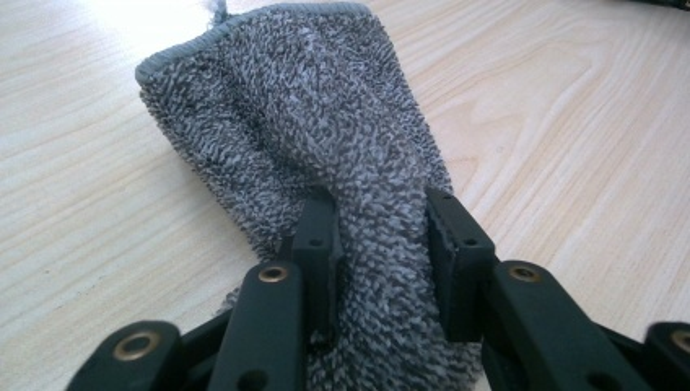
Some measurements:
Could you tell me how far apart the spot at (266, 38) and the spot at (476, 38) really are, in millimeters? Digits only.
152
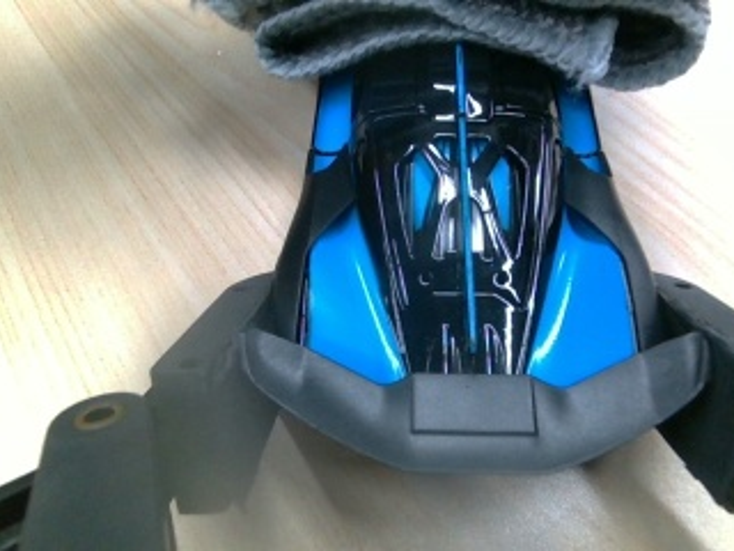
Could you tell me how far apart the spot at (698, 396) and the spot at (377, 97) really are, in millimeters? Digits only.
69
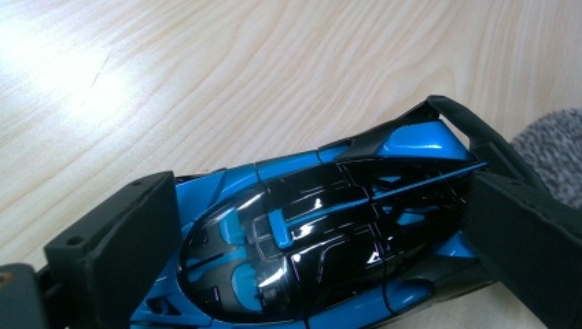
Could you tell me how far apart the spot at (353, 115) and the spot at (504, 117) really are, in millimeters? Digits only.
84
